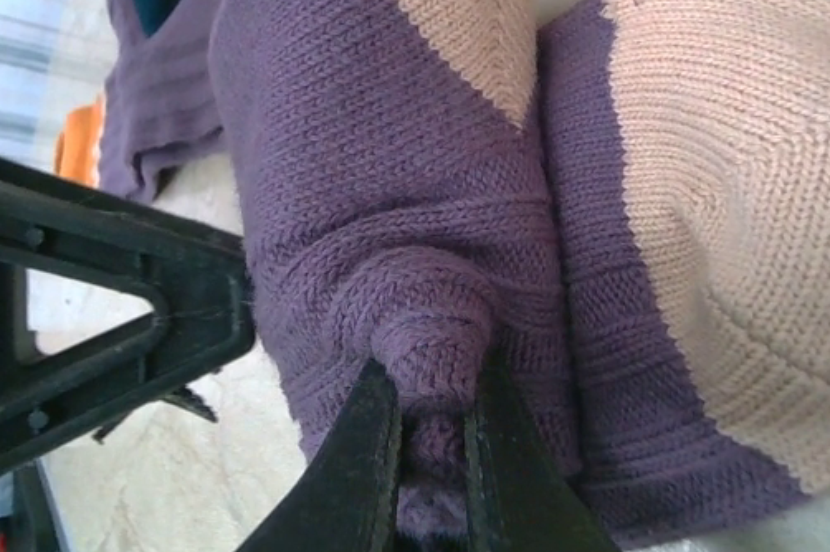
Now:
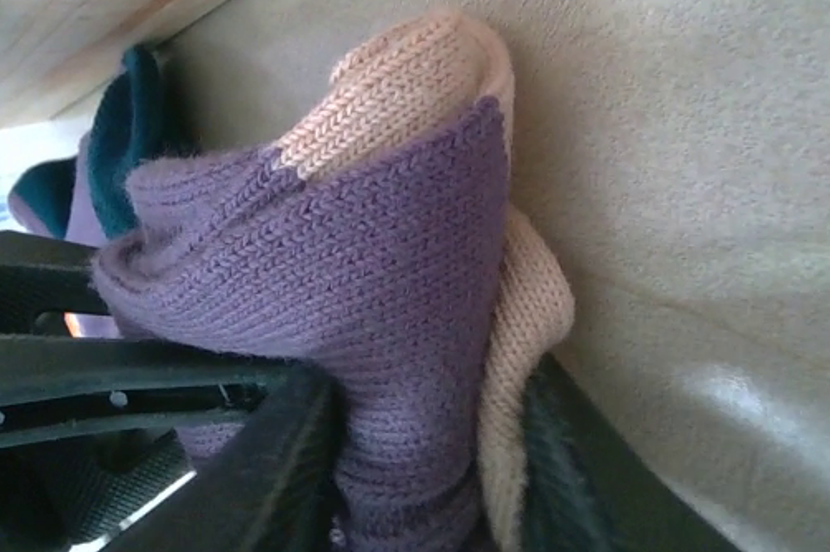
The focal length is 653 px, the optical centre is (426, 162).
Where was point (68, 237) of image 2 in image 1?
[160, 32]
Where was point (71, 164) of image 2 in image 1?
out of view
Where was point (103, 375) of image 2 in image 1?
moved
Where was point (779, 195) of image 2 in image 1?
out of view
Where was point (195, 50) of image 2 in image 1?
out of view
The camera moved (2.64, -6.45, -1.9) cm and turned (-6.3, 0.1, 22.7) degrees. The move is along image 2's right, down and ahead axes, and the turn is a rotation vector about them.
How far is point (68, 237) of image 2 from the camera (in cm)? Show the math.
In image 1: (160, 32)
Lens distortion: small
Corrected for the turn = (160, 32) rotated by (6.3, -0.1, -22.7) degrees = (109, 74)
Shift in y = 74 - 237 = -163 px
Pixels from centre = 74 - 162 = -88 px
Depth = (focal length * move down - pixels from centre * move ahead) / shift = (653 * (-6.45) - (-88) * (-1.9)) / (-163) = (-4211.85 - 167.2) / (-163) = -4379.05 / (-163) = 26.9 cm
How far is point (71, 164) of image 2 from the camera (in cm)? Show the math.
In image 1: out of view, so can't triangulate
Estimated depth ≈ 29.2 cm
